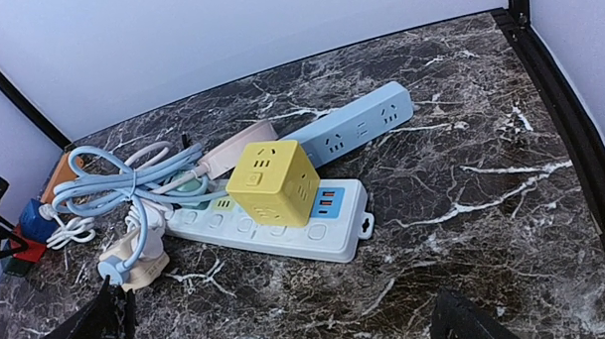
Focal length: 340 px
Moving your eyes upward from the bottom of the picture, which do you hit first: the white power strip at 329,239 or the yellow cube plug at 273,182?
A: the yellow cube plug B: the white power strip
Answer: B
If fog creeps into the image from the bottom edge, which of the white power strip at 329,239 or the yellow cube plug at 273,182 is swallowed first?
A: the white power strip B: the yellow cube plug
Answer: A
